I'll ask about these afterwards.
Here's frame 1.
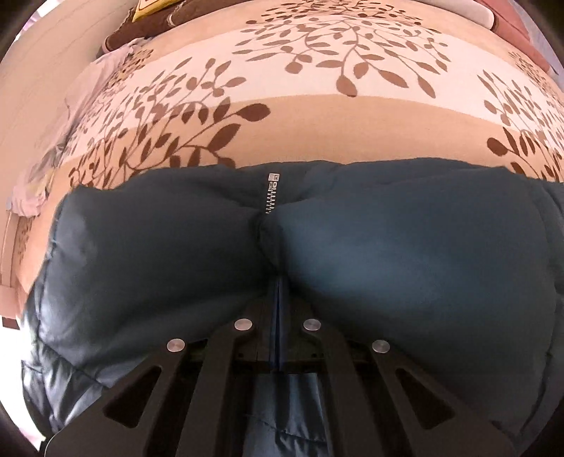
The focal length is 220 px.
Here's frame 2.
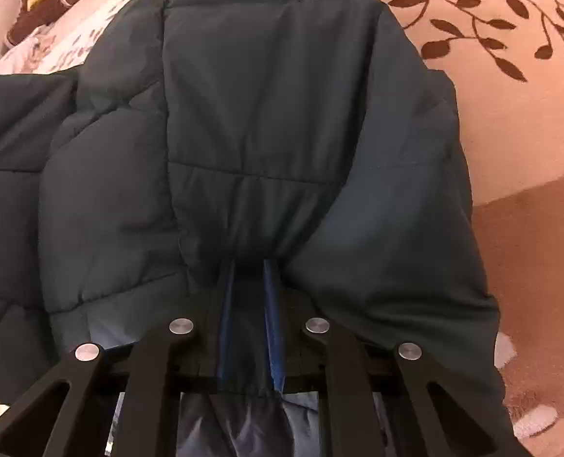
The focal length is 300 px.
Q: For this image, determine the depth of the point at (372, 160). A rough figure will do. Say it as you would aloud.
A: one hundred seven millimetres
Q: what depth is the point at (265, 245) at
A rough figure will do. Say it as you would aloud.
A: one hundred sixteen millimetres
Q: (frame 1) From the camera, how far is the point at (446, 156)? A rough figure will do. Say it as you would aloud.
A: one hundred twenty-three millimetres
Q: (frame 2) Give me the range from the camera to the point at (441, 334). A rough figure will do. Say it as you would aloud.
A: ninety-four millimetres
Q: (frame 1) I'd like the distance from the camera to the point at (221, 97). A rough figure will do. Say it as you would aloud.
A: one hundred ninety millimetres
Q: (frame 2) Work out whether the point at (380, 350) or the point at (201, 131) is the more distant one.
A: the point at (201, 131)
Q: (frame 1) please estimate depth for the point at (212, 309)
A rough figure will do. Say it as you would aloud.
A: one hundred one millimetres
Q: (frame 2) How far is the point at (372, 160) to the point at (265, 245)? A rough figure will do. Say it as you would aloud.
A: fifty-two millimetres
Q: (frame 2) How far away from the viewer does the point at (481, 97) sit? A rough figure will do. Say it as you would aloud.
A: one hundred thirty-two millimetres
